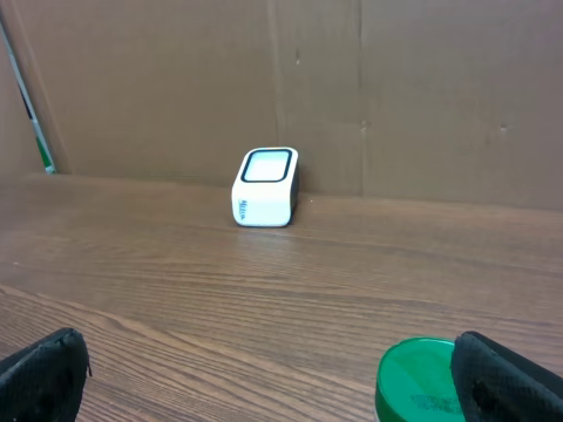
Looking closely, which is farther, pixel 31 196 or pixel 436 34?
pixel 31 196

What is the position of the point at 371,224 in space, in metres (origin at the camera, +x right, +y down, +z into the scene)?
(0.129, 0.019, 0.553)

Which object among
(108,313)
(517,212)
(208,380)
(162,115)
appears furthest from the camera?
(162,115)

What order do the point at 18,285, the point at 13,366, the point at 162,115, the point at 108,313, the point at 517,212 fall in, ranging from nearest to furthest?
1. the point at 13,366
2. the point at 108,313
3. the point at 18,285
4. the point at 517,212
5. the point at 162,115

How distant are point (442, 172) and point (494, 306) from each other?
0.258 metres

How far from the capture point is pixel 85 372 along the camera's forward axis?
0.312 ft

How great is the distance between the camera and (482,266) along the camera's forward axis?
0.436 meters

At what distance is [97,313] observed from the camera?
0.421m

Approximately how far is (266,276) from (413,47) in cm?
37.3

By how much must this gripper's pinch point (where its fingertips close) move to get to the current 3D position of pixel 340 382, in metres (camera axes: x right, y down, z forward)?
(0.051, 0.105, 0.215)

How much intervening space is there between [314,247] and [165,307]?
20.3cm

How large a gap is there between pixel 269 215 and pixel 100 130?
21.31 inches

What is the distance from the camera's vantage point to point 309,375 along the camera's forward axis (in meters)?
0.319

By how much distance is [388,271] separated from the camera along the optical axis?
44.6cm

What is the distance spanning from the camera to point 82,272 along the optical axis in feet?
1.655

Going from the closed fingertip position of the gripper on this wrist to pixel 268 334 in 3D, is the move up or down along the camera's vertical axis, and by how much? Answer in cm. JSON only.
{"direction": "down", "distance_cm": 8.5}

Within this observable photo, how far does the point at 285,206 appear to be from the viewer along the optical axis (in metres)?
0.557

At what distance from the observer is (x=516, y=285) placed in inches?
15.80

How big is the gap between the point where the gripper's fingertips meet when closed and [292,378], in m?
0.247

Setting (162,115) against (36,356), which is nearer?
(36,356)

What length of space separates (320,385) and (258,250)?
235 millimetres

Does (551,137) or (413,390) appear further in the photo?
(551,137)

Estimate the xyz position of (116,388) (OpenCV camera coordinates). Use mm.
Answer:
(-142, 153, 323)

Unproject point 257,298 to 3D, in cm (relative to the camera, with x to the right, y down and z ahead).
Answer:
(-2.7, 9.6, 42.1)

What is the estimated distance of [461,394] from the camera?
92mm

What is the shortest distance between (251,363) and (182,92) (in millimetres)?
560

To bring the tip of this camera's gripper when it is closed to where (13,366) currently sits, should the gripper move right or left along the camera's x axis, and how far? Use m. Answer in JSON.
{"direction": "left", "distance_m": 0.048}
